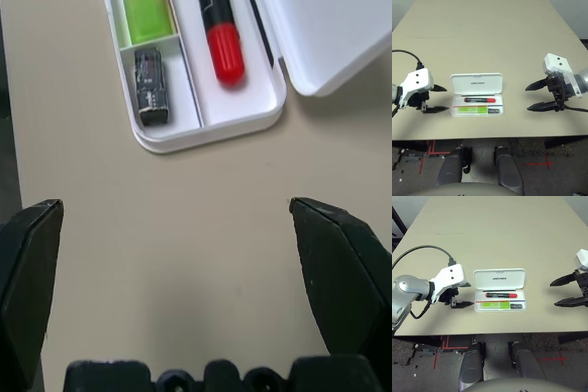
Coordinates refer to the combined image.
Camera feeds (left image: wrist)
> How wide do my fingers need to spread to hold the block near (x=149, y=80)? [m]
0.017 metres.
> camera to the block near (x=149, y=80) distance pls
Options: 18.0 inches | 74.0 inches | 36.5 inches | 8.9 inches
8.9 inches
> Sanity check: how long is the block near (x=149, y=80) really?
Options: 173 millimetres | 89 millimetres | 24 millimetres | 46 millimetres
46 millimetres
